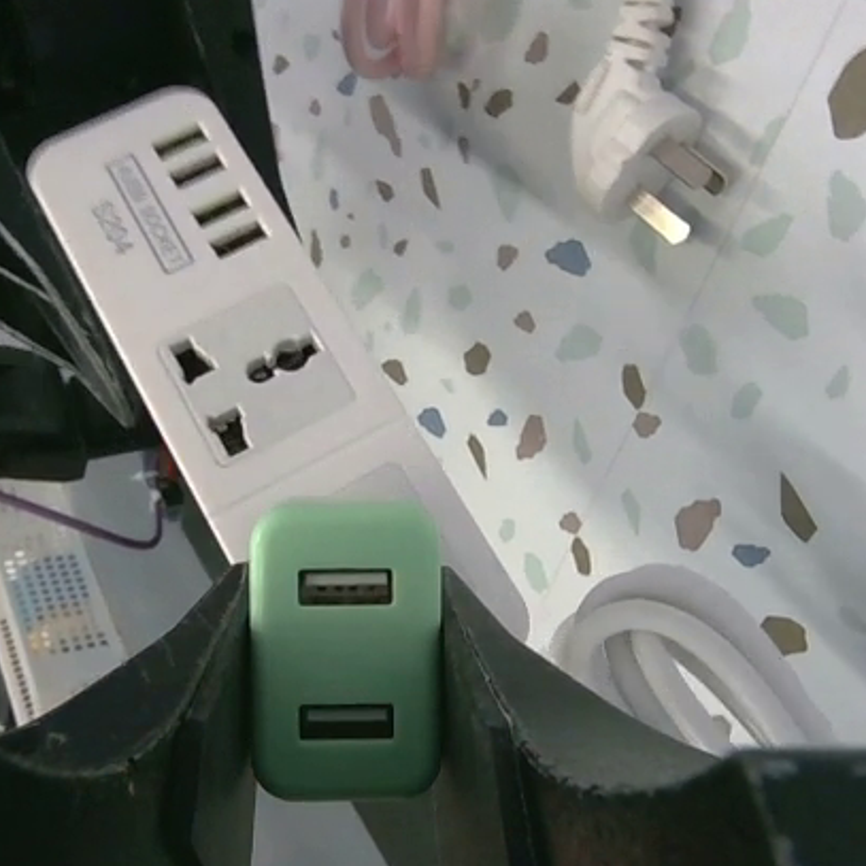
Q1. If the white power strip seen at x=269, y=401 must end up exactly halfway across the photo, which way does it travel, right or left?
A1. Right

Q2. First claim: the green plug is not nearer the camera than the white power strip. Second claim: the white power strip is not nearer the camera than the green plug. Which is accurate, the first claim or the second claim?
A2. The second claim

Q3. If someone wrongly assumed the white power strip and the green plug were equally far from the camera, would they underestimate or overestimate how big the white power strip is compared with the green plug?
A3. Underestimate

Q4. In a NumPy image array indexed as img[row, col] with row 0 at the top, is the row index of the white power strip larger than that of the green plug?
A4. No

